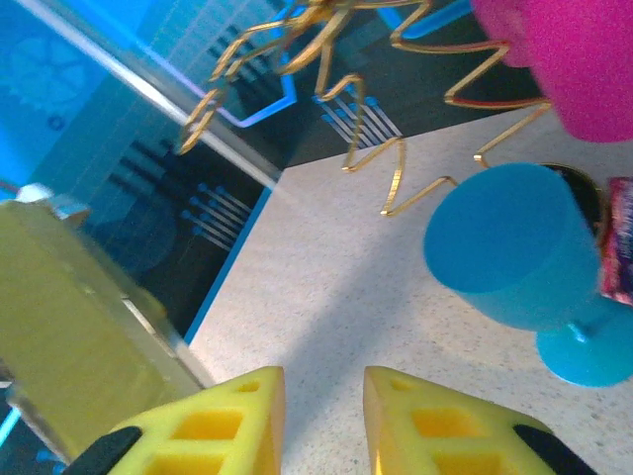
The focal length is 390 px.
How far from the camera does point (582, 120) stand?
215 millimetres

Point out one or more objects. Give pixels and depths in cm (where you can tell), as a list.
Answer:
- magenta goblet [575,59]: 19.0 cm
- gold wire stand [399,171]
- blue goblet [509,247]: 19.7 cm

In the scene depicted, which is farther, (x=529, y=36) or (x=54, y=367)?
(x=529, y=36)

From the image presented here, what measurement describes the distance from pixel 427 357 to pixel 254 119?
0.600 m

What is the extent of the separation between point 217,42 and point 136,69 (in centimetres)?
26.0

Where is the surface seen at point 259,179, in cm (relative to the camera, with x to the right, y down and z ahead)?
(-14.6, -15.4, 96.7)

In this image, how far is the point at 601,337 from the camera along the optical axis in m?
0.286

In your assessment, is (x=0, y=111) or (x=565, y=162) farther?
(x=0, y=111)

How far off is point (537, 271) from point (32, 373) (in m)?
0.201

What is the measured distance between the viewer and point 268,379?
8.1 centimetres

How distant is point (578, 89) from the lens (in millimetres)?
201

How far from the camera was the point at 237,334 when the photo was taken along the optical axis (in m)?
0.687

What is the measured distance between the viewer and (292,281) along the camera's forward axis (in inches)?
25.57

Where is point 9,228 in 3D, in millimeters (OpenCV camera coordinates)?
(-97, -4, 120)

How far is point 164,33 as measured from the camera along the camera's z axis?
0.665 metres

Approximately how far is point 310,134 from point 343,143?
72 mm

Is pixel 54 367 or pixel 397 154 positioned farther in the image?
pixel 397 154

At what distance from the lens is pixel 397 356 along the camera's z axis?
0.417 m
